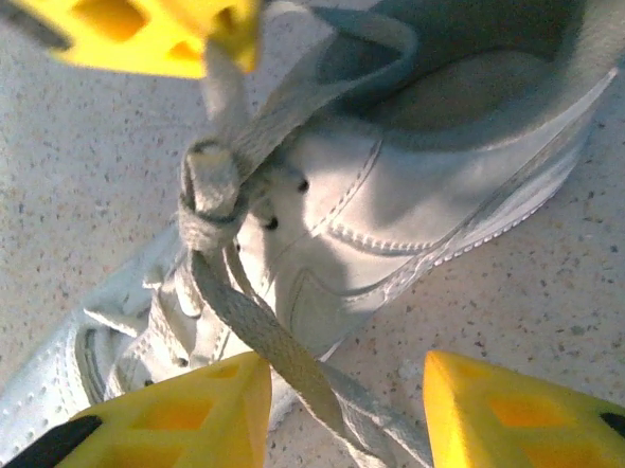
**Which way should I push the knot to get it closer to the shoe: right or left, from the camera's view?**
right

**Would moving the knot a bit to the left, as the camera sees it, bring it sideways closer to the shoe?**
no

